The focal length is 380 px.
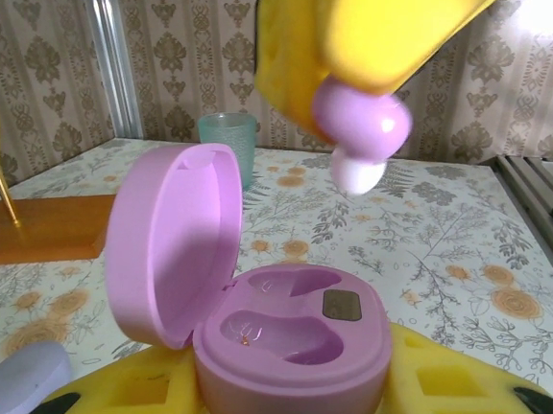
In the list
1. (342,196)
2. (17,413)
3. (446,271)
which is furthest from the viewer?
(342,196)

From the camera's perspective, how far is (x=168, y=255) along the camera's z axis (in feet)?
0.269

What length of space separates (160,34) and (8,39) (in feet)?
0.806

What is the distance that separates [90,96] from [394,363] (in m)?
0.788

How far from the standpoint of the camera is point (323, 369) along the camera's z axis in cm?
6.0

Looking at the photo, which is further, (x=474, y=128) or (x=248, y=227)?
(x=474, y=128)

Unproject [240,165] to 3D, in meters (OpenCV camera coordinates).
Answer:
(-0.048, -0.056, 0.506)

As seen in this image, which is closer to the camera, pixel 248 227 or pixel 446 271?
pixel 446 271

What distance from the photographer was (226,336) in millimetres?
72

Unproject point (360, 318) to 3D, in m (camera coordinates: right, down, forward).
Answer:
(0.017, 0.023, 0.077)

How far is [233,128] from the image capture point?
1.559 feet

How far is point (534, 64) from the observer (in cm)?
57.1

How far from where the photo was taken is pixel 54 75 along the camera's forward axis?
0.637 metres

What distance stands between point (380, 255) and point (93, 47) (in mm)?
662

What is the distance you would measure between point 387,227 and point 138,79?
1.954ft

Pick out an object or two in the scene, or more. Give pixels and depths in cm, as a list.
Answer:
- open charging case [295, 350]: 7.4 cm

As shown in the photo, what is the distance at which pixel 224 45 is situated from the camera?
68.8 centimetres

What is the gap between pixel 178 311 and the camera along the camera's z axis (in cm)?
8.2
